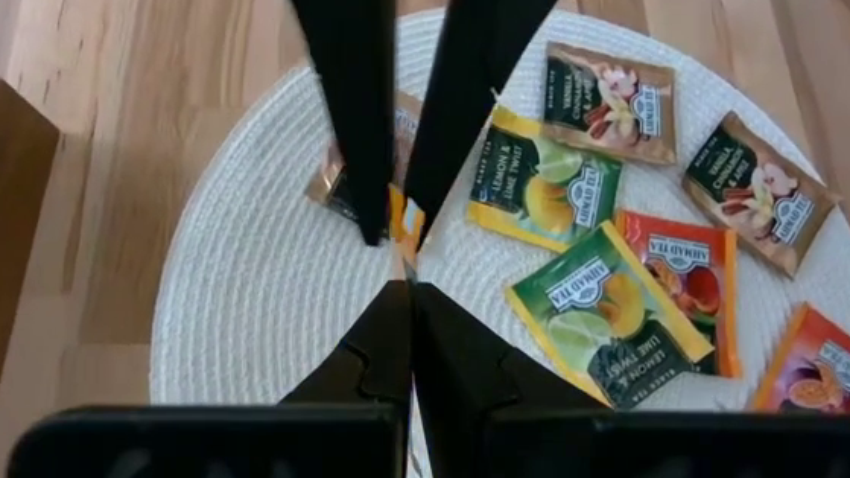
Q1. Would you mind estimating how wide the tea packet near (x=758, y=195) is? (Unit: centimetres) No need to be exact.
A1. 8 cm

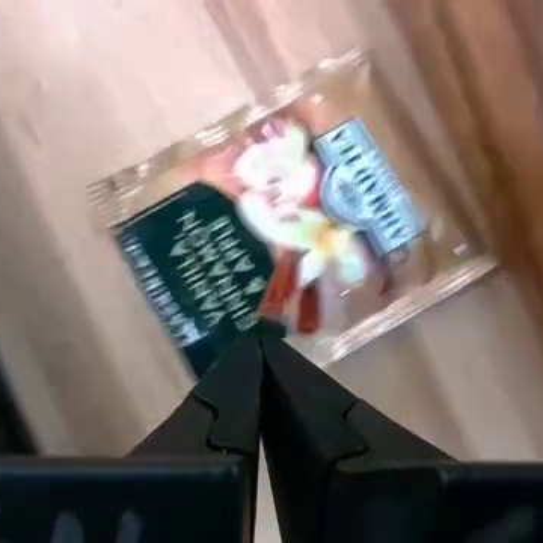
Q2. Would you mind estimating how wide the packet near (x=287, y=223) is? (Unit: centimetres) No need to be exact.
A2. 8 cm

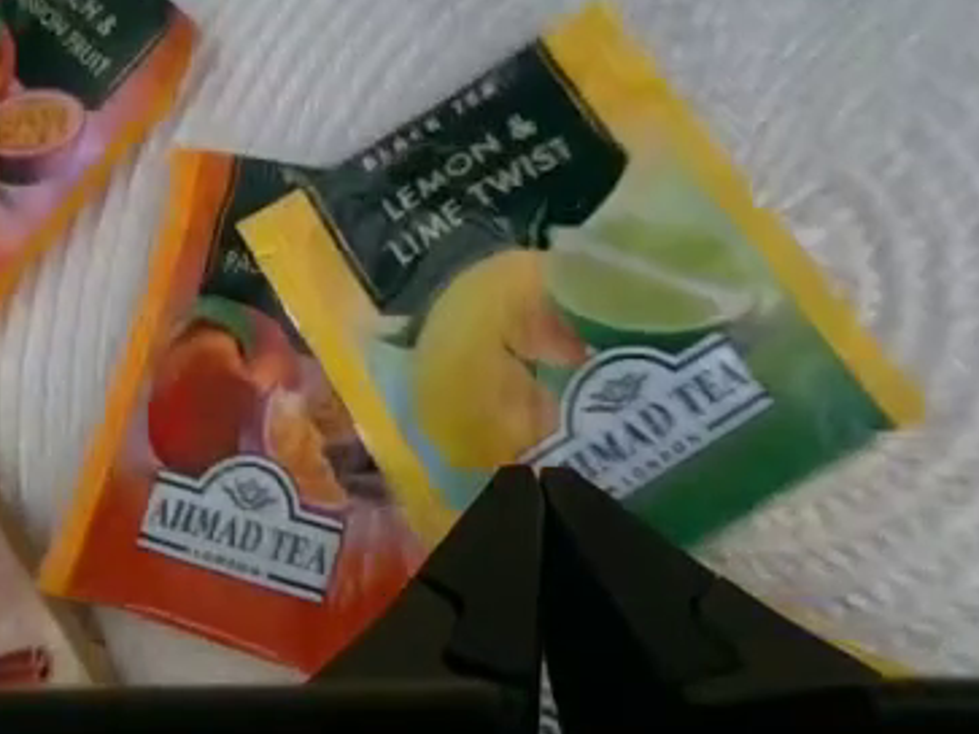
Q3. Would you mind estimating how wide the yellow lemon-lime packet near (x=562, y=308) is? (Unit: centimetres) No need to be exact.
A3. 6 cm

